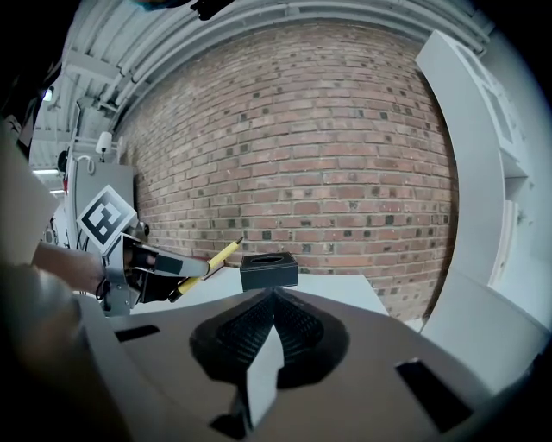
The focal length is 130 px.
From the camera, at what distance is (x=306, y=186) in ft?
1.661

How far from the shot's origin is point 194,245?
68.2cm

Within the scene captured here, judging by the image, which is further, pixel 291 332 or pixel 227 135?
pixel 227 135

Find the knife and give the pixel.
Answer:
(223, 254)

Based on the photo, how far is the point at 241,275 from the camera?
16.17 inches

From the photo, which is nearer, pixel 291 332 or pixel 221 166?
pixel 291 332

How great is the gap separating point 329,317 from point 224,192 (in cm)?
62.8

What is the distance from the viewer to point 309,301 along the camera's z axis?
0.084 meters

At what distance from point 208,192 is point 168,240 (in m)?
0.494

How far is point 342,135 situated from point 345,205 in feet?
0.963

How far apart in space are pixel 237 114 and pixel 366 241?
2.737ft

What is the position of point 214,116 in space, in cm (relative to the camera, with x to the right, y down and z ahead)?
(-33.7, -57.4, 55.2)

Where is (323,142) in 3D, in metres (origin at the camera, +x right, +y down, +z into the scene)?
(0.189, -0.320, 0.464)

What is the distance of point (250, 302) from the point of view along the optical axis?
0.084 metres

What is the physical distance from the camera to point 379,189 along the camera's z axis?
1.428ft

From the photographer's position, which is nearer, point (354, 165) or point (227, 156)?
point (354, 165)

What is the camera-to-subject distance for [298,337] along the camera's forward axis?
7.2cm

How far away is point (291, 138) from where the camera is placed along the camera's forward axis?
1.605 ft
